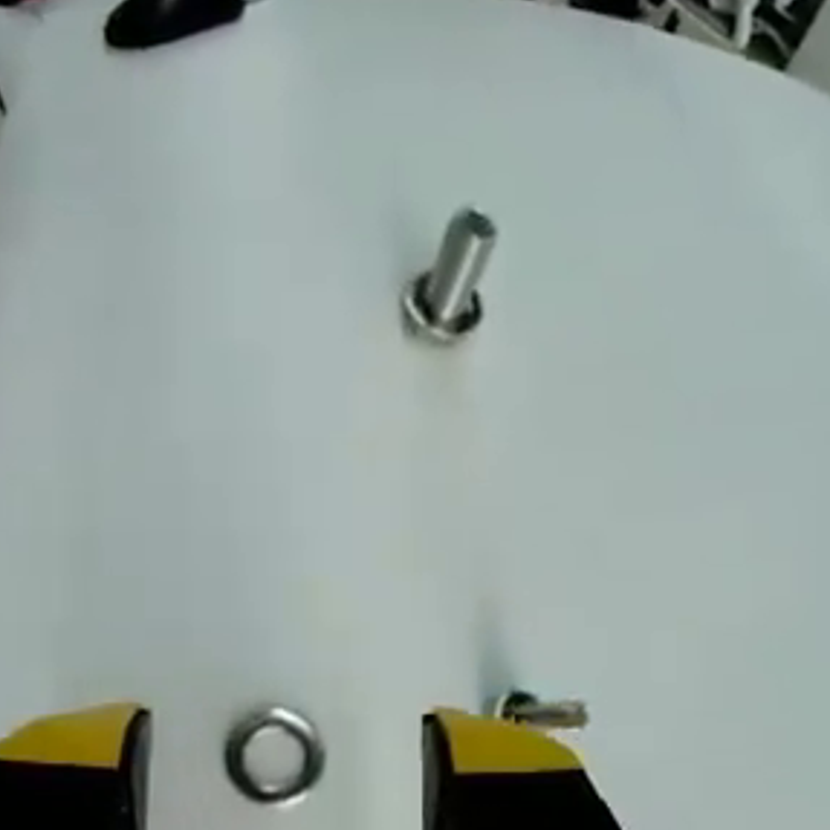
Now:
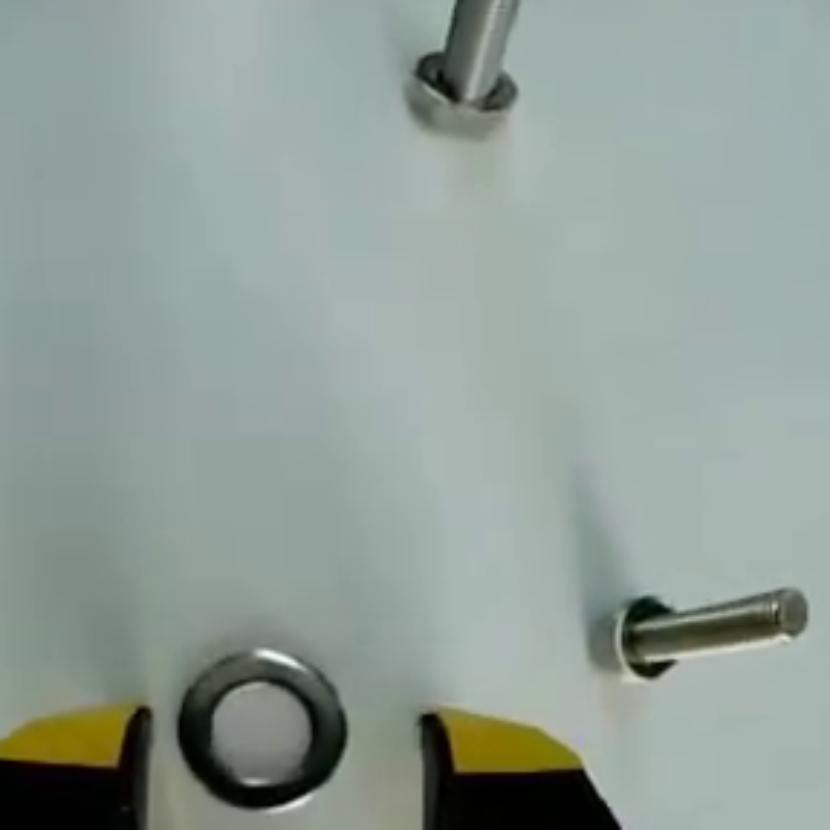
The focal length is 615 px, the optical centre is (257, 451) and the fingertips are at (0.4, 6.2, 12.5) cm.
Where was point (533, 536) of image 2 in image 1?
[449, 646]
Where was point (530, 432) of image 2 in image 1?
[455, 578]
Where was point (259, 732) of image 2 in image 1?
[271, 757]
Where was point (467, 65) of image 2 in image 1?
[444, 297]
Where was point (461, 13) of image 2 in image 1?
[443, 255]
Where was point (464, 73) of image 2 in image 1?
[441, 303]
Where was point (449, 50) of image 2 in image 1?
[433, 278]
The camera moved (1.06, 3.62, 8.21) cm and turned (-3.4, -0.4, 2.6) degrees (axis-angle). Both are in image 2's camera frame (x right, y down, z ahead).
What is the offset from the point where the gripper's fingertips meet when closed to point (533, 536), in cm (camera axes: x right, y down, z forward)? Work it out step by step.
Match in image 1: (449, 646)
Lens distortion: large, but it mostly cancels out here
Corrected for the turn = (449, 646) rotated by (3.4, 0.4, -2.6) degrees = (458, 598)
Disparity in x = 458 − 533 = -75 px
Pixels from centre = 458 − 257 = 201 px
Depth = (focal length × move right − pixels from centre × move ahead) ÷ disparity = (615 × 1.06 − 201 × 8.21) ÷ (-75) = (651.9 − 1650.21) ÷ (-75) = -998.31 ÷ (-75) = 13.3 cm
Right of the camera ≈ 6.5 cm
Down from the camera ≈ 2.0 cm
Offset = (right, down, depth) − fingertips = (6.5, 2.0, 13.3) − (0.4, 6.2, 12.5) = (6.1, -4.2, 0.8) cm
Would closing now pinch that exact spot? no
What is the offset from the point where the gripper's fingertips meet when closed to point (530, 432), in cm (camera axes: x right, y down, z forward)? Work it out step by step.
Match in image 1: (455, 578)
Lens distortion: too large to triangulate
Depth ≈ 14.0 cm
Right of the camera ≈ 6.7 cm
Down from the camera ≈ -0.5 cm
Offset = (right, down, depth) − fingertips = (6.7, -0.5, 14.0) − (0.4, 6.2, 12.5) = (6.3, -6.7, 1.5) cm
Would closing now pinch that exact spot? no
